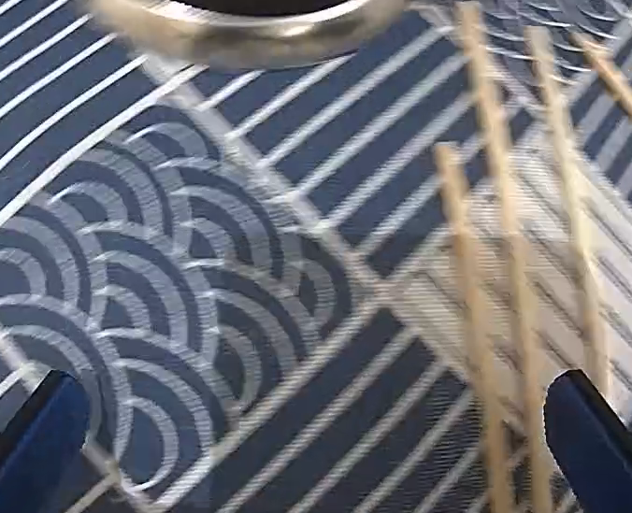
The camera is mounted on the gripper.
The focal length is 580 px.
1. How far is the point at x=542, y=299 from where the picture was taken? Report lengths in cm.
Around 14.1 cm.
2. Could you tell me how far apart the point at x=617, y=242 and the point at x=371, y=101 really are? Report lengths in cm.
Around 8.2 cm.
3. Check which of the point at x=617, y=242 and the point at x=130, y=206 is farther from the camera.
The point at x=617, y=242.
4. Estimate the true distance between the point at x=36, y=349 and the point at x=368, y=235. Report lengths in cm.
Around 8.1 cm.
5. What's the camera-distance offset of the point at x=371, y=101 beyond the point at x=36, y=349? Report lengths in cm.
Around 3.1 cm.
6. What is the depth value of the point at x=237, y=50? Report lengths in cm.
Around 14.0 cm.
